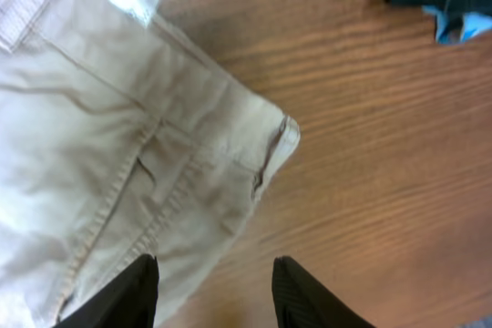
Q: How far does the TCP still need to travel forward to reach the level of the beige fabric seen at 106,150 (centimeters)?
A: 12.4 cm.
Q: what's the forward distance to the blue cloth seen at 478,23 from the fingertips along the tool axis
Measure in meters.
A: About 0.146 m along the axis.
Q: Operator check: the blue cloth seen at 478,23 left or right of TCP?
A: Right, as far as I can tell.
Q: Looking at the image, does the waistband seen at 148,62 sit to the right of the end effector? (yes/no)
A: no
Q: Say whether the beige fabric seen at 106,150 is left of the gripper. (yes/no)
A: yes
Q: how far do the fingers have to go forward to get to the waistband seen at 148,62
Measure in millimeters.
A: 134 mm ahead.
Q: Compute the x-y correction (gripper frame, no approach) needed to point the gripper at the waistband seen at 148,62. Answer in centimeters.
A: You'd move 4.4 cm to the left and 5.0 cm up.
